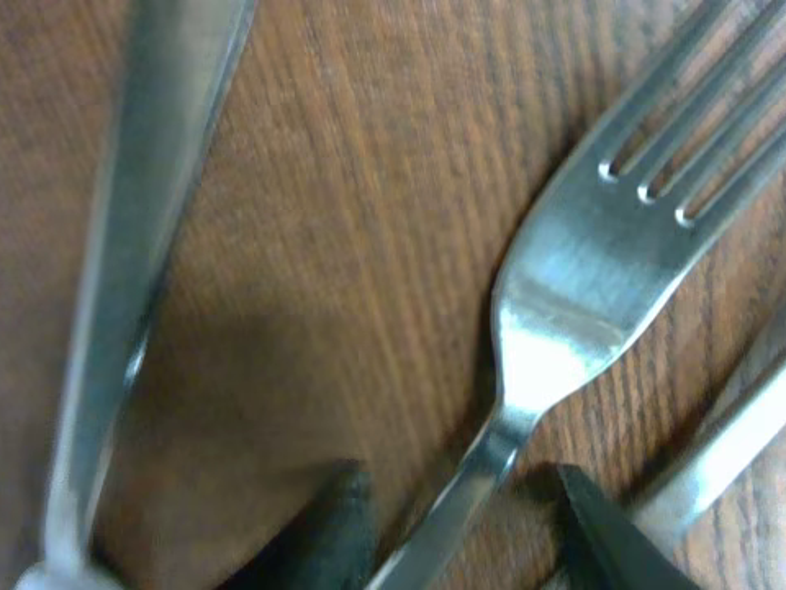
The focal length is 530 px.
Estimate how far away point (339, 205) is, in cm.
8.4
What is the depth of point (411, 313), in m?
0.090
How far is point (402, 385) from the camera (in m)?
0.093
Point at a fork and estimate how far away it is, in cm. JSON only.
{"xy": [614, 238], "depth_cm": 8.4}
